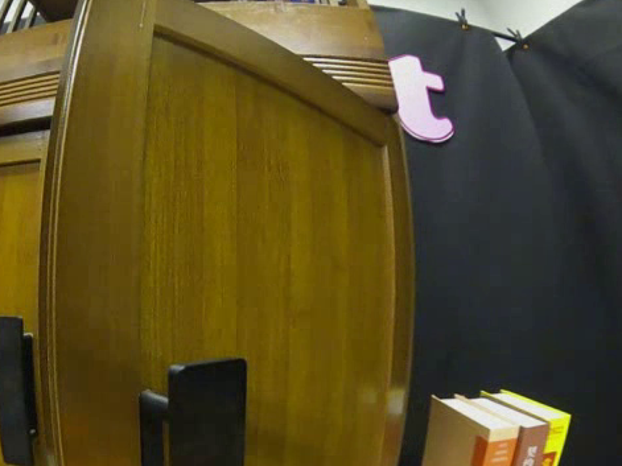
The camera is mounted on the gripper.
How far off is the surface at (90,251) from the surface at (288,163)? [cm] A rough figure will do.
Approximately 15 cm.

How far off is the surface at (299,36) from the surface at (140,136)? [cm] A rough figure will do.
Approximately 29 cm.

How far off is the surface at (334,85) from the surface at (70,78)? [cm] A rough figure will do.
Approximately 21 cm.

